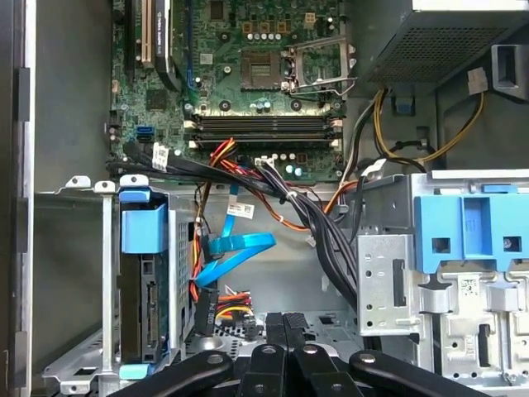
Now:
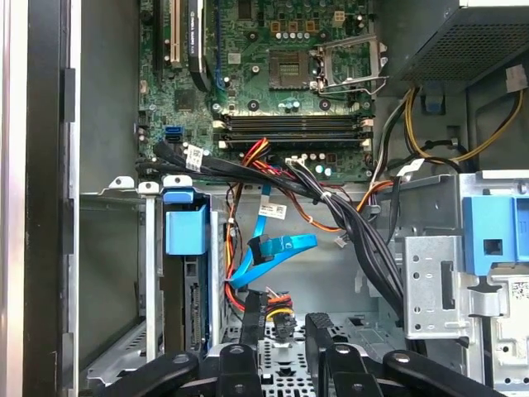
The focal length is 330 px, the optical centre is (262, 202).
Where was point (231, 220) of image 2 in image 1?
[197, 219]
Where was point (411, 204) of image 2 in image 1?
[373, 204]
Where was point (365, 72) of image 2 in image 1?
[336, 73]
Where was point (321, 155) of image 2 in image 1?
[292, 156]
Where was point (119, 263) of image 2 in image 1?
[87, 262]
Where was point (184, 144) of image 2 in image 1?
[155, 144]
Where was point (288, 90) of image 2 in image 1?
[260, 91]
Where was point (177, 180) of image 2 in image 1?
[133, 179]
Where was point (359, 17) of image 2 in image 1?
[330, 19]
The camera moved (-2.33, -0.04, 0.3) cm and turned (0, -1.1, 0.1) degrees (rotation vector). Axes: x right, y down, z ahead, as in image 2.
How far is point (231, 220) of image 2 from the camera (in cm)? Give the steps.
In image 1: (197, 219)
Lens distortion: small
With the camera's turn undone = (197, 219) rotated by (0, 1.1, -0.1) degrees = (204, 219)
Shift in x = 204 - 231 = -27 px
Pixels from centre = 204 - 262 = -58 px
Depth = (focal length * move right - pixels from centre * move ahead) / shift = (330 * (-2.33) - (-58) * 0.3) / (-27) = (-768.9 - (-17.4)) / (-27) = -751.5 / (-27) = 27.8 cm
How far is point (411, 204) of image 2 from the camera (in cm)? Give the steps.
In image 1: (373, 204)
Lens distortion: small
With the camera's turn undone = (373, 204) rotated by (0, 1.1, -0.1) degrees = (380, 204)
Shift in x = 380 - 411 = -31 px
Pixels from centre = 380 - 262 = 118 px
Depth = (focal length * move right - pixels from centre * move ahead) / shift = (330 * (-2.33) - 118 * 0.3) / (-31) = (-768.9 - 35.4) / (-31) = -804.3 / (-31) = 25.9 cm
